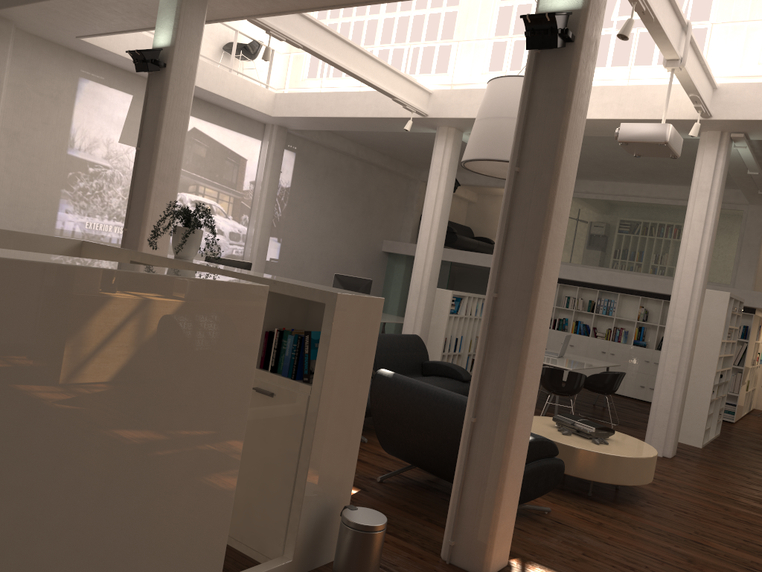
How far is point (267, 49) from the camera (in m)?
8.851
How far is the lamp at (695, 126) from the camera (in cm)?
906.5
